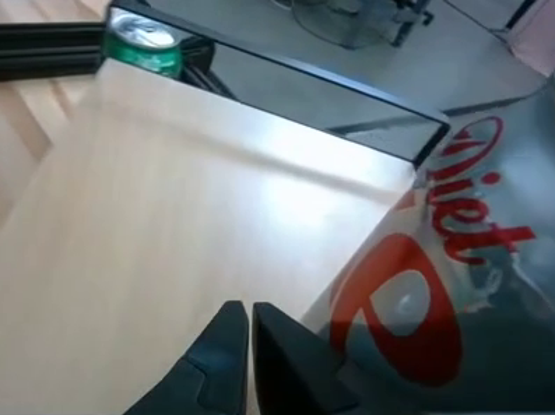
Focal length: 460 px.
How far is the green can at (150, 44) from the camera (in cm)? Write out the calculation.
Actual size ~ 6.0 cm
Edges: (105, 30), (182, 55)
Size in the image = sqrt((182 - 105)**2 + (55 - 30)**2) = 81 px
Depth = focal length * actual size / size in the image = 460 * 6.0 / 81 = 34.1 cm
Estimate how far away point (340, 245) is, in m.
0.216
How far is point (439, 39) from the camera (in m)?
3.649
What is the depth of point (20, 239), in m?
0.165
